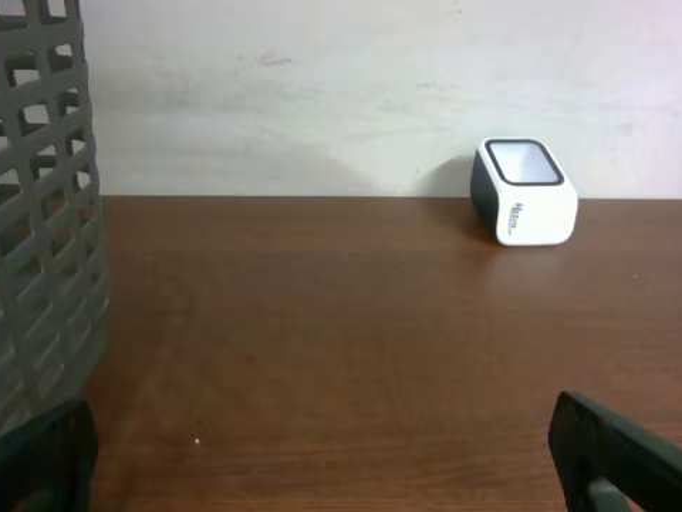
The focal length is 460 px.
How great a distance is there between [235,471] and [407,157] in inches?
17.87

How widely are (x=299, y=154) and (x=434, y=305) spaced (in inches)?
11.46

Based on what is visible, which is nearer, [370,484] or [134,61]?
[370,484]

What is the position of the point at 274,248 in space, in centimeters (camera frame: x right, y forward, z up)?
(-7.2, 49.9, 0.8)

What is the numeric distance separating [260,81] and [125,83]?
0.538ft

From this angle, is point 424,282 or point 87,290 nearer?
point 87,290

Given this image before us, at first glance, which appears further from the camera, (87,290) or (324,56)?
(324,56)

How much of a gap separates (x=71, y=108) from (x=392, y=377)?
0.283 metres

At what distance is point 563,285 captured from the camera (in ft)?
1.484

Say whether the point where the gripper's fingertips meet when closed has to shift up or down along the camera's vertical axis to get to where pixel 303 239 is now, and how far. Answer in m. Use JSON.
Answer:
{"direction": "up", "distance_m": 0.052}

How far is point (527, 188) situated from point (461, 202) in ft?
0.409

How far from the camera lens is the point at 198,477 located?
263 mm

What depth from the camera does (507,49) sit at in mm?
553

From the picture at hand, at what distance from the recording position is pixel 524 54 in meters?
0.557

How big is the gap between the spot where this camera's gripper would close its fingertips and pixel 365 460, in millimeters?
204

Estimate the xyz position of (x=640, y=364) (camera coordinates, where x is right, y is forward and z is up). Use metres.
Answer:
(0.230, 0.359, -0.084)

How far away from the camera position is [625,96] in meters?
0.585

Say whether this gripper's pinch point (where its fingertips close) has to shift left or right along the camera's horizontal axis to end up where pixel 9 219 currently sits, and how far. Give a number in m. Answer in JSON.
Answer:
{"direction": "left", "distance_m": 0.154}

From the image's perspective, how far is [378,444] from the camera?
287 mm

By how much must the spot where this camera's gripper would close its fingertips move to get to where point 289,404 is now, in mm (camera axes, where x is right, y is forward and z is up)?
(-32, 217, -67)

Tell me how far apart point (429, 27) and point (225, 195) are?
0.330 metres

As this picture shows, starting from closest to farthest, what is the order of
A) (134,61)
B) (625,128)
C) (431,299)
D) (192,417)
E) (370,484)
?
1. (370,484)
2. (192,417)
3. (431,299)
4. (134,61)
5. (625,128)

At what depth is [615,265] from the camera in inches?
19.23

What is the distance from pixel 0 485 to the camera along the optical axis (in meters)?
0.068

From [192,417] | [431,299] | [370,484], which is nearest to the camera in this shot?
[370,484]

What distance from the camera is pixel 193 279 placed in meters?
0.440

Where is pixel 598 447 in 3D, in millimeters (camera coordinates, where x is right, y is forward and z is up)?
(44, 78, -32)
